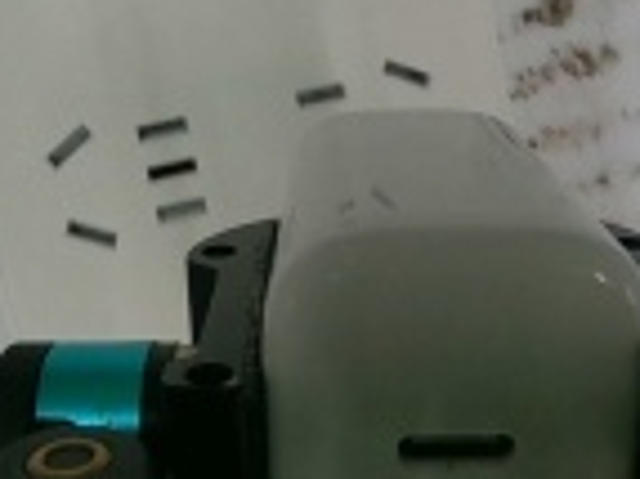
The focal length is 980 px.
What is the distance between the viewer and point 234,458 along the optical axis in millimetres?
80

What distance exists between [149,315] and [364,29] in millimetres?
56

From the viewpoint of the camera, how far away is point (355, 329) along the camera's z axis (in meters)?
0.078

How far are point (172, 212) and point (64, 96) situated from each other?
24 millimetres

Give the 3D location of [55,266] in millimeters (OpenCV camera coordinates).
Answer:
(-41, 4, 150)

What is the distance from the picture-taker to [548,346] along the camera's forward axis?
0.261 feet

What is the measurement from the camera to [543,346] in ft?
0.261

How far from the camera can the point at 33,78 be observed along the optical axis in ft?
0.484

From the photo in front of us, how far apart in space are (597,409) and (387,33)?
0.291ft

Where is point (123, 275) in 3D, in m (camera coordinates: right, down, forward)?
(-0.031, 0.006, 0.152)

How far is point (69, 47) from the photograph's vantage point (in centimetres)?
14.8

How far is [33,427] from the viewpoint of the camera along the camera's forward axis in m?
0.085

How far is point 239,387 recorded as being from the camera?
80mm

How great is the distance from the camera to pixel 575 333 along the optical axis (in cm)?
8.0

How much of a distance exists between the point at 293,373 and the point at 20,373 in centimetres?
2.6

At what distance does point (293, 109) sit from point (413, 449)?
83mm

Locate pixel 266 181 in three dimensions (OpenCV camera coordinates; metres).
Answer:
(-0.008, -0.009, 0.154)

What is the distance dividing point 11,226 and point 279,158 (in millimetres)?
42
